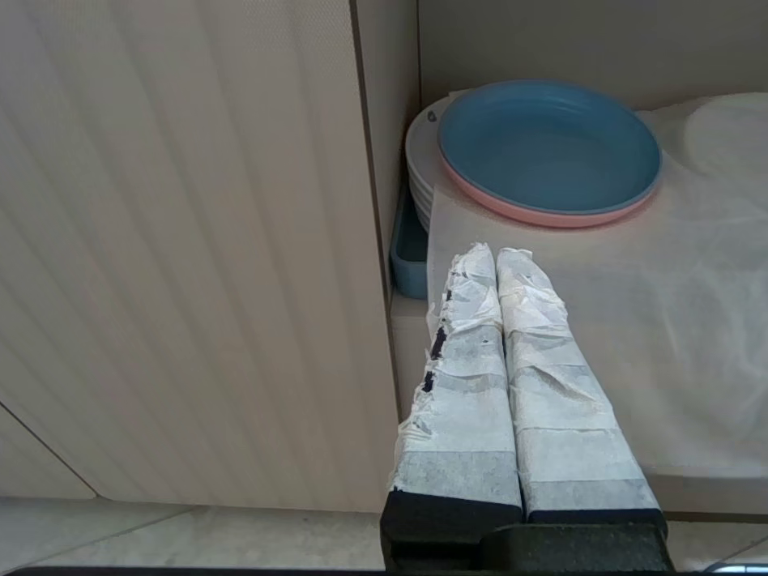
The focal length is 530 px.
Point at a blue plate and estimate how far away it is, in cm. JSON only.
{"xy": [544, 142], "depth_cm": 48.2}
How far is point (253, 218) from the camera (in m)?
0.331
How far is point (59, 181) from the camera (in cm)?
31.8
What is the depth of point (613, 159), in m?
0.466
